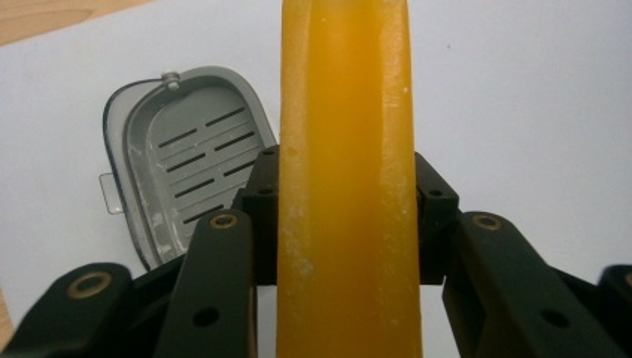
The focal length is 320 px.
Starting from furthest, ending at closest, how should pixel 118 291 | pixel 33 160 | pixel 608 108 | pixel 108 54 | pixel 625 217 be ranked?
pixel 608 108 → pixel 625 217 → pixel 108 54 → pixel 33 160 → pixel 118 291

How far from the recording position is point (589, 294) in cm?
6.4

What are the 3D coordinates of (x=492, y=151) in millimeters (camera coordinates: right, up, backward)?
(141, 22, -257)

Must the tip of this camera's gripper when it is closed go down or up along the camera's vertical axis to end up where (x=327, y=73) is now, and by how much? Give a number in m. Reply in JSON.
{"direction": "up", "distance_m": 0.020}

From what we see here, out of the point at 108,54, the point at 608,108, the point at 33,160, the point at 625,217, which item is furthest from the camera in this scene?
the point at 608,108

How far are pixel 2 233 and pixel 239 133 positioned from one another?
15.5 centimetres

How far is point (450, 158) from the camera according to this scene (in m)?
0.250

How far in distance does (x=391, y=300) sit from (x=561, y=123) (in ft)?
0.950

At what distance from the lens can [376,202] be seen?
7.2 cm

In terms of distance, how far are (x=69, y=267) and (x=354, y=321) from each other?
0.661 feet

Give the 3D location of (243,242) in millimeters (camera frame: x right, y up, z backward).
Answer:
(-16, -14, -70)

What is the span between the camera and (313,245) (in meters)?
0.072

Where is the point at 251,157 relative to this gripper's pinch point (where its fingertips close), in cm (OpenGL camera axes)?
(-4.2, 0.8, -7.9)

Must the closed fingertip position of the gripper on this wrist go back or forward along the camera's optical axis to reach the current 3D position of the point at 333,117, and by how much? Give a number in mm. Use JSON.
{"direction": "back", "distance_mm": 33}

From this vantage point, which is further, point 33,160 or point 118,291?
point 33,160

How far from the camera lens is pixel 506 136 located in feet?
0.861

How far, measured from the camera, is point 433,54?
0.890 feet

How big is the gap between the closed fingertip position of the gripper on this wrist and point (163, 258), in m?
0.117

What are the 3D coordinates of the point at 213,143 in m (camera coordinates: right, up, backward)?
(-0.060, 0.021, -0.189)

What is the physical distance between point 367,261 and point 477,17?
0.998ft

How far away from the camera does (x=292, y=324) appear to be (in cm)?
7.0

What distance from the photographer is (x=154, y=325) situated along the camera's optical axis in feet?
0.209

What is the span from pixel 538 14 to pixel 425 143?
18.2cm

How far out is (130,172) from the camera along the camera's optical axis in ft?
0.582

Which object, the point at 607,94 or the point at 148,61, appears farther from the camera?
the point at 607,94

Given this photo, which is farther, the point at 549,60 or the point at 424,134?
the point at 549,60

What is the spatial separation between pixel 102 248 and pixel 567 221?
33.5 cm
